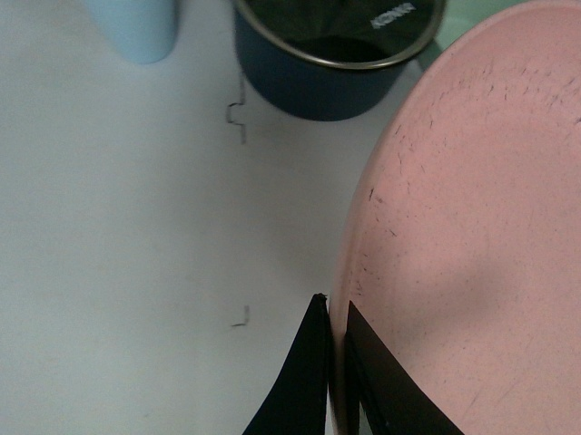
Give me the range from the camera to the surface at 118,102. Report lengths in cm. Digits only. 31.3
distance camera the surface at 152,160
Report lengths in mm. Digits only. 306
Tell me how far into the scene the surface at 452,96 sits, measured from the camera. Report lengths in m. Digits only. 0.134
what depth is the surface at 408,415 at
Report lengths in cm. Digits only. 6.2
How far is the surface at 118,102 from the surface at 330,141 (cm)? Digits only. 19.1
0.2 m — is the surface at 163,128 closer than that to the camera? no
